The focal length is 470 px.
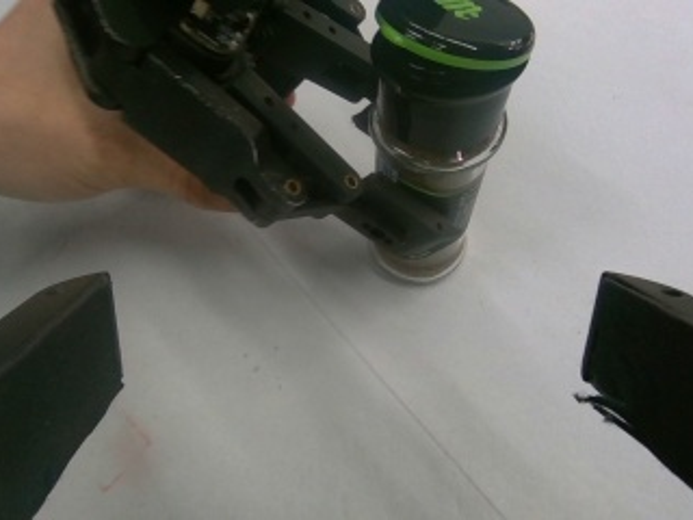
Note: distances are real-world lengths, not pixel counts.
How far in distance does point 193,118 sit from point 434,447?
13.8 cm

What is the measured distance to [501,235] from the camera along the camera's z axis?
0.22m

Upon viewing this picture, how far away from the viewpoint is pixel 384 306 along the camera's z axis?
0.663 ft

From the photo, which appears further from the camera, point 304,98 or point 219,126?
point 304,98

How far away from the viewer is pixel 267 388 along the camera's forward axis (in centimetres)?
18.5

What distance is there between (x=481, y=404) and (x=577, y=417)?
33mm

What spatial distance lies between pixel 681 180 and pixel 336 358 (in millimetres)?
180

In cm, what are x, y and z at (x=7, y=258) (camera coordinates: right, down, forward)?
(-16.8, -0.1, 21.9)

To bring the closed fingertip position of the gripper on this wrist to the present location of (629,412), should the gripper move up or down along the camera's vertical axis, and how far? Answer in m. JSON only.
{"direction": "down", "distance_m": 0.020}

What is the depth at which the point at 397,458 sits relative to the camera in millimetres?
172

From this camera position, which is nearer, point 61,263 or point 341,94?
point 341,94

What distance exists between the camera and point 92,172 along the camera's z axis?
146 millimetres

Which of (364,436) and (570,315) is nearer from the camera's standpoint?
(364,436)

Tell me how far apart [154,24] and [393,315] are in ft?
0.45

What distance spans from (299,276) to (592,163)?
151 millimetres

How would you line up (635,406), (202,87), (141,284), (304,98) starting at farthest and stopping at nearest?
(304,98) → (141,284) → (202,87) → (635,406)

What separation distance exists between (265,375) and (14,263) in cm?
14.1

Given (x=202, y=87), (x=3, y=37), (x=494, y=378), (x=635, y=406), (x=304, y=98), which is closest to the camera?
(x=635, y=406)

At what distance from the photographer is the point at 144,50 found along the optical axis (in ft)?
0.35

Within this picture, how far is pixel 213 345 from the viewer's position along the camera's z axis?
0.20 meters

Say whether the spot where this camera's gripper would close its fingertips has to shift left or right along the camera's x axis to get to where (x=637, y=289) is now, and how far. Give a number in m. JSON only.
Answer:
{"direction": "right", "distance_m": 0.050}

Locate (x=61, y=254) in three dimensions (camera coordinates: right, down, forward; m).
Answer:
(-0.140, -0.003, 0.219)

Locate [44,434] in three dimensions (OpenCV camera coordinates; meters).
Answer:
(-0.044, 0.025, 0.064)

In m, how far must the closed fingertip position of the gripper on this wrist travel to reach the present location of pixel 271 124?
0.05

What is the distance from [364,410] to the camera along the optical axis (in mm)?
181

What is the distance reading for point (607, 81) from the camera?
0.26m

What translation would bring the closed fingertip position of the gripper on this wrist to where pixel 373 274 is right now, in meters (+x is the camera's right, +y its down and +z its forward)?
(0.012, 0.000, 0.097)
